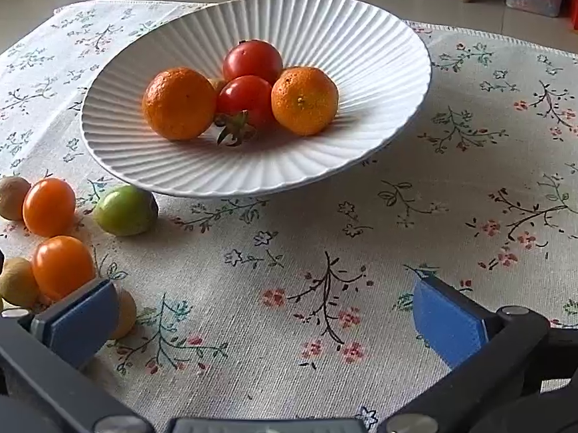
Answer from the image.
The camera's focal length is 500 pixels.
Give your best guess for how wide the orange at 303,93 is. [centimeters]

Around 3.5 centimeters.

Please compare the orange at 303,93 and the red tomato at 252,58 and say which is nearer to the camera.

The orange.

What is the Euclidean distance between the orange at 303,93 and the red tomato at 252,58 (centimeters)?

Around 6.1 centimeters.

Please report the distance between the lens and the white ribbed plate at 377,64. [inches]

Around 11.4 inches.

